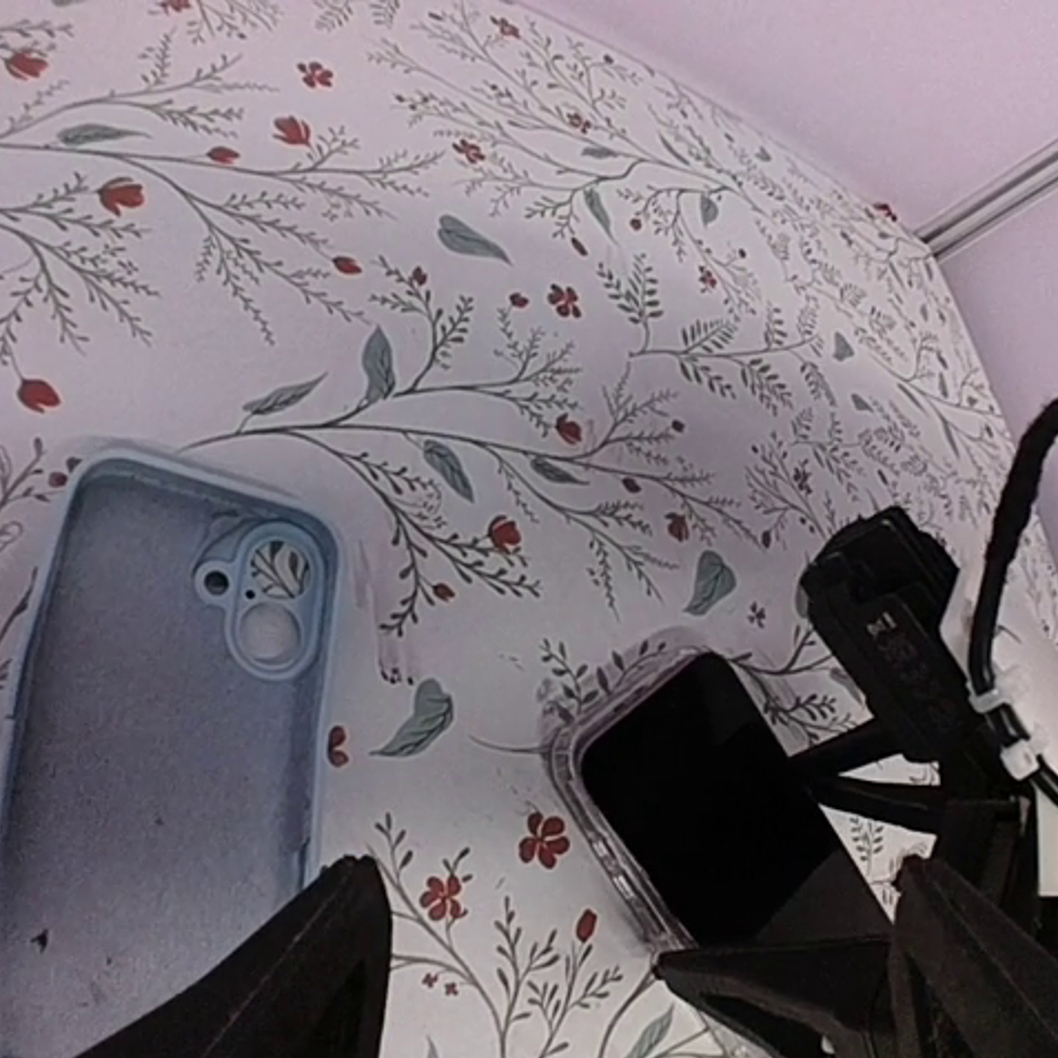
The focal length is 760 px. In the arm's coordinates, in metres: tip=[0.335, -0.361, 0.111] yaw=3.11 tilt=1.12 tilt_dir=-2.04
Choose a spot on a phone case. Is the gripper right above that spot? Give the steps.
Phone case: pixel (158, 766)
Spot straight below the gripper: (365, 889)
Gap right in the picture ~ -0.056 m
Gap up in the picture ~ 0.020 m
Picture right, in the arm's axes = (cos(yaw), sin(yaw)) = (cos(3.11), sin(3.11)) = (-1.000, 0.032)
Picture up, in the arm's axes = (-sin(yaw), cos(yaw)) = (-0.032, -1.000)
Move = gap right * picture right + gap up * picture up = -0.056 * (-1.000, 0.032) + 0.020 * (-0.032, -1.000) = (0.055, -0.022) m
Goal = tip + move = (0.335, -0.361) + (0.055, -0.022) = (0.390, -0.383) m
Length of the move = sqrt(0.055**2 + (-0.022)**2) = 0.059 m
Lined up (within 0.02 m)? 0.059 >= 0.02, so no
